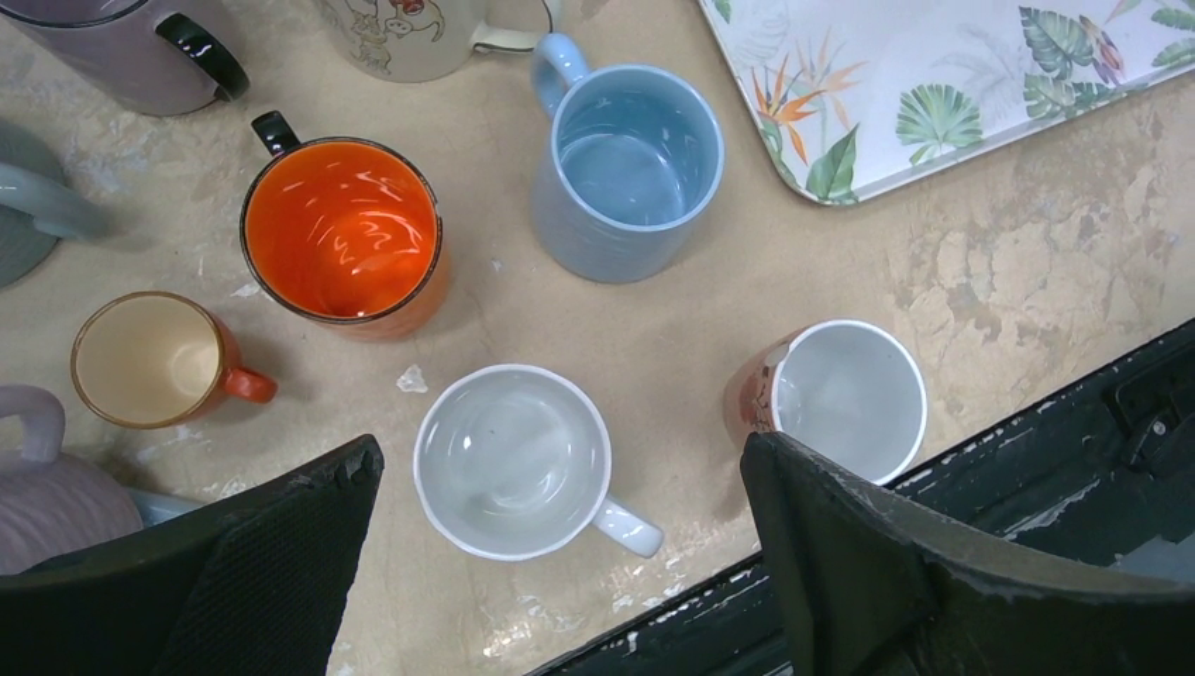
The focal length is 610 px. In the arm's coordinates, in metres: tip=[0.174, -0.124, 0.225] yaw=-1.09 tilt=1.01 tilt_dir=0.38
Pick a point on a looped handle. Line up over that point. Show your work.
Looped handle: at (27, 402)
Where the gripper would land: (534, 448)
Gap right in the image ≈ -0.227 m
Gap up in the image ≈ 0.019 m
Image right, in the arm's axes = (cos(yaw), sin(yaw)) = (cos(-1.09), sin(-1.09)) = (0.462, -0.887)
Image up, in the arm's axes = (-sin(yaw), cos(yaw)) = (0.887, 0.462)
Move = gap right · image right + gap up · image up = -0.227 · (0.462, -0.887) + 0.019 · (0.887, 0.462) = (-0.088, 0.210) m
Target = tip + move = (0.174, -0.124) + (-0.088, 0.210) = (0.086, 0.086) m
Length of the move = √((-0.088)² + 0.210²) = 0.228 m
Already lined up (within 0.02 m)? 0.228 ≥ 0.02, so no
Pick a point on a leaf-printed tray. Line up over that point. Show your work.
Leaf-printed tray: at (889, 88)
Where the gripper would land: (534, 448)
Gap right in the image ≈ 0.246 m
Gap up in the image ≈ 0.253 m
Image right, in the arm's axes = (cos(yaw), sin(yaw)) = (cos(-1.09), sin(-1.09)) = (0.462, -0.887)
Image up, in the arm's axes = (-sin(yaw), cos(yaw)) = (0.887, 0.462)
Move = gap right · image right + gap up · image up = 0.246 · (0.462, -0.887) + 0.253 · (0.887, 0.462) = (0.338, -0.101) m
Target = tip + move = (0.174, -0.124) + (0.338, -0.101) = (0.512, -0.225) m
Length of the move = √(0.338² + (-0.101)²) = 0.353 m
Already lined up (within 0.02 m)? 0.353 ≥ 0.02, so no
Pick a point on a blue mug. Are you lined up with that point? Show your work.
Blue mug: at (629, 179)
Where the gripper would land: (534, 448)
Gap right in the image ≈ 0.055 m
Gap up in the image ≈ 0.169 m
Image right, in the arm's axes = (cos(yaw), sin(yaw)) = (cos(-1.09), sin(-1.09)) = (0.462, -0.887)
Image up, in the arm's axes = (-sin(yaw), cos(yaw)) = (0.887, 0.462)
Move = gap right · image right + gap up · image up = 0.055 · (0.462, -0.887) + 0.169 · (0.887, 0.462) = (0.175, 0.029) m
Target = tip + move = (0.174, -0.124) + (0.175, 0.029) = (0.349, -0.095) m
Length of the move = √(0.175² + 0.029²) = 0.177 m
Lined up (within 0.02 m)? 0.177 ≥ 0.02, so no
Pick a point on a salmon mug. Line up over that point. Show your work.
Salmon mug: at (155, 355)
Where the gripper would land: (534, 448)
Gap right in the image ≈ -0.191 m
Gap up in the image ≈ 0.044 m
Image right, in the arm's axes = (cos(yaw), sin(yaw)) = (cos(-1.09), sin(-1.09)) = (0.462, -0.887)
Image up, in the arm's axes = (-sin(yaw), cos(yaw)) = (0.887, 0.462)
Move = gap right · image right + gap up · image up = -0.191 · (0.462, -0.887) + 0.044 · (0.887, 0.462) = (-0.049, 0.190) m
Target = tip + move = (0.174, -0.124) + (-0.049, 0.190) = (0.125, 0.066) m
Length of the move = √((-0.049)² + 0.190²) = 0.196 m
Already lined up (within 0.02 m)? 0.196 ≥ 0.02, so no
